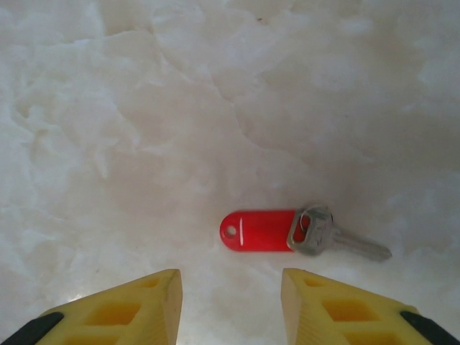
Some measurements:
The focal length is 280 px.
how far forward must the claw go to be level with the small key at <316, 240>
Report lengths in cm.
5.0 centimetres
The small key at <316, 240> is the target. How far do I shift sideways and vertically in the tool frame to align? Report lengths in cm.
4.5 centimetres right and 2.3 centimetres down
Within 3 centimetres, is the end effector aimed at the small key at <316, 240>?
no
